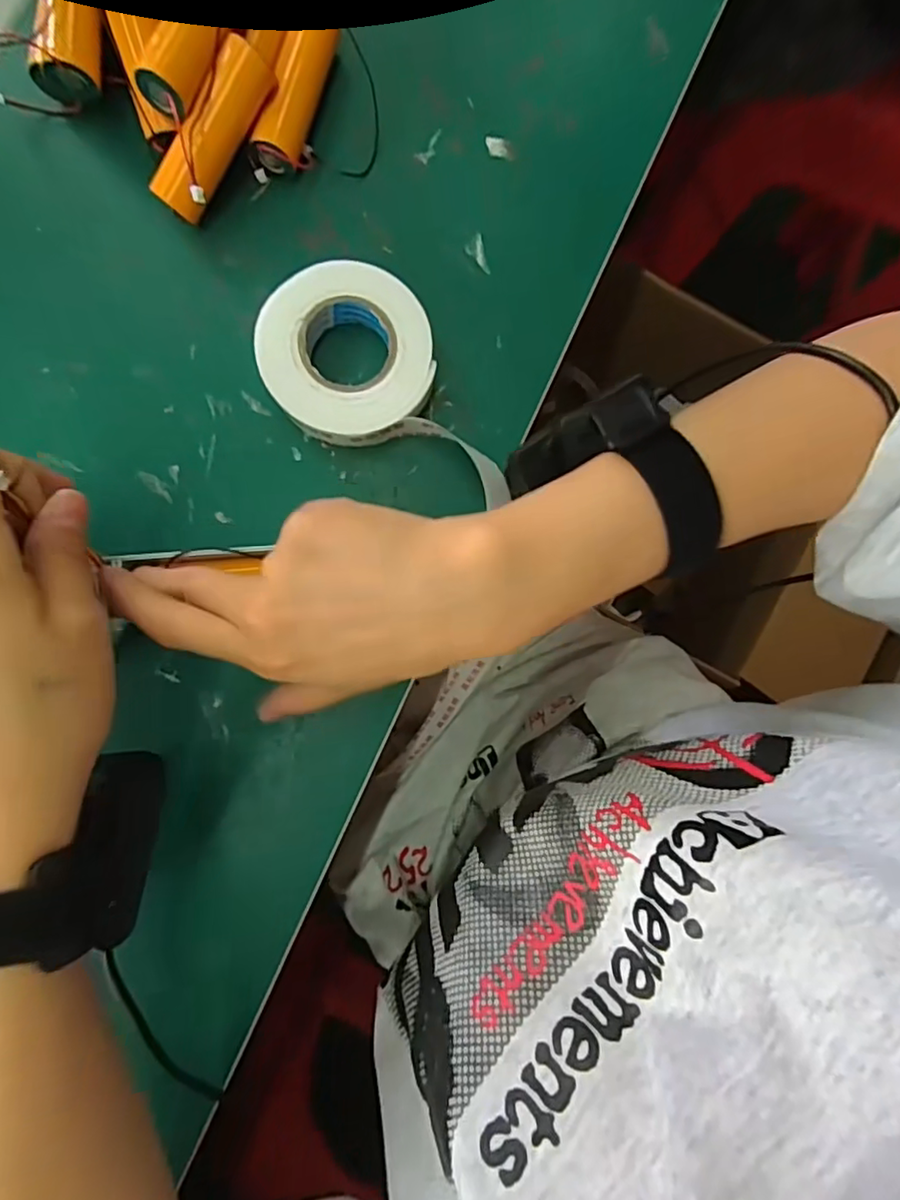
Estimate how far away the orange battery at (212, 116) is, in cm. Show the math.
Endpoints: (256, 48), (173, 211)
True size ≈ 8.0 cm
Size in the image = √((256 - 173)² + (211 - 48)²) = 183 px
Focal length ≈ 580 px
Distance from the camera = focal length × true size / size in the image = 580 × 8.0 / 183 = 25.4 cm
